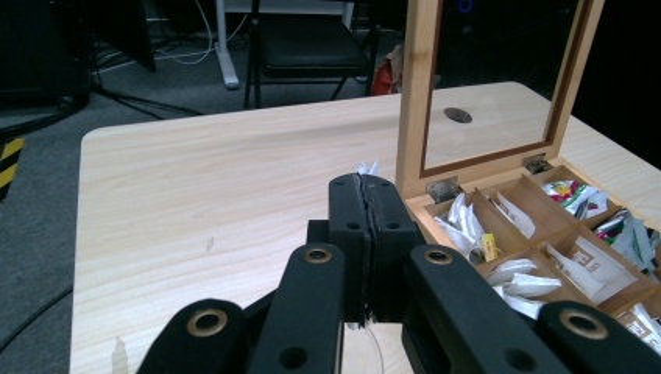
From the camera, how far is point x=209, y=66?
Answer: 74.8 inches
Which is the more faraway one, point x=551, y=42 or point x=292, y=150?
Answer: Point x=292, y=150
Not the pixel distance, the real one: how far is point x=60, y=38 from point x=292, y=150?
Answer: 56.5 inches
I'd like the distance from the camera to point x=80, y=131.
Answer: 54.2 inches
